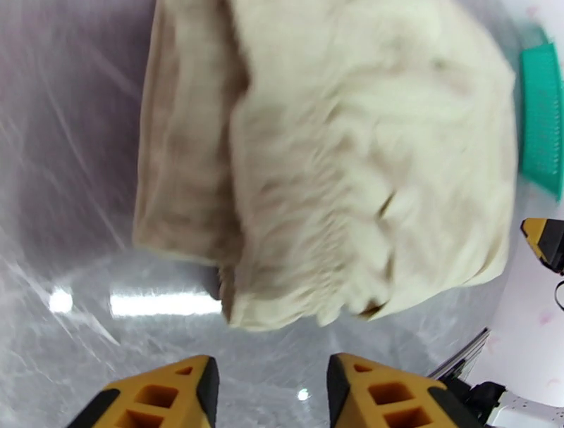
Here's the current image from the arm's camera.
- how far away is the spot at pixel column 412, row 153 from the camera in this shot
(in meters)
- 0.165 m or so.
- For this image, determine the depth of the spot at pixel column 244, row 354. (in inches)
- Looks like 6.6 in.
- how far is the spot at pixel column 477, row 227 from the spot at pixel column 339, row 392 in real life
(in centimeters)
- roughly 23.2 cm
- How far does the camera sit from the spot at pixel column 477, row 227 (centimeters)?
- The depth is 22.8 cm.
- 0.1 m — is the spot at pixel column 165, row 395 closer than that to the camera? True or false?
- True.
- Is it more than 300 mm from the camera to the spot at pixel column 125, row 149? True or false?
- False.
